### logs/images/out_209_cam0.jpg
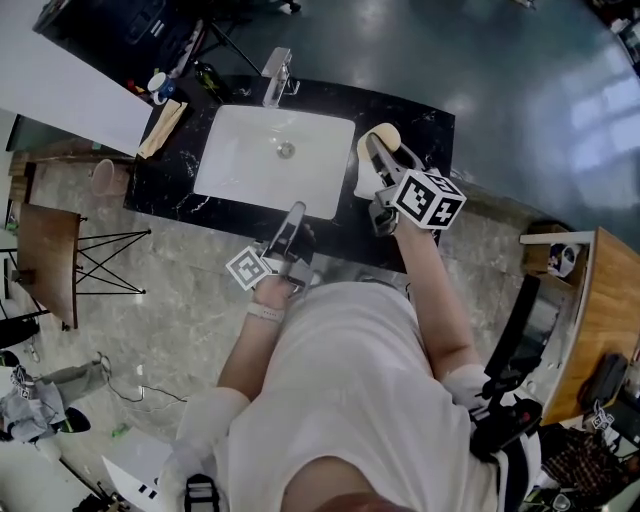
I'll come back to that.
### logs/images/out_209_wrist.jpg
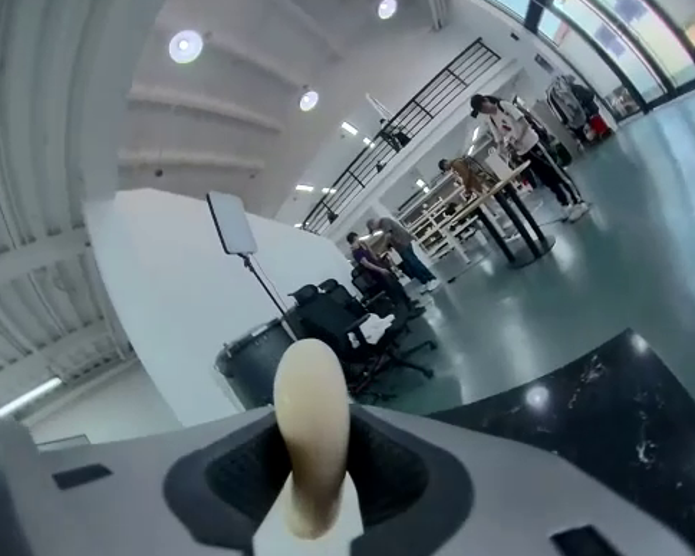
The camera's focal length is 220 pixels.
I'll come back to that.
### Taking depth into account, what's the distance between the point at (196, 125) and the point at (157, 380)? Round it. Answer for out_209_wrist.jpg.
19 feet

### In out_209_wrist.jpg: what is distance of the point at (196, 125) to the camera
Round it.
13 feet

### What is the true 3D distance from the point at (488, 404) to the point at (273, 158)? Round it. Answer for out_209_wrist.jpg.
26 feet

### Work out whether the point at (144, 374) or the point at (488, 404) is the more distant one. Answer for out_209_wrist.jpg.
the point at (144, 374)

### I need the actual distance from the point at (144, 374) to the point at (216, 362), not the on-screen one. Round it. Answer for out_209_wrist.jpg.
12 feet

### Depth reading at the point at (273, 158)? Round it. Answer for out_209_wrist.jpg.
21 feet

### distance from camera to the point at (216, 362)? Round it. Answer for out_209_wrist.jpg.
4 feet

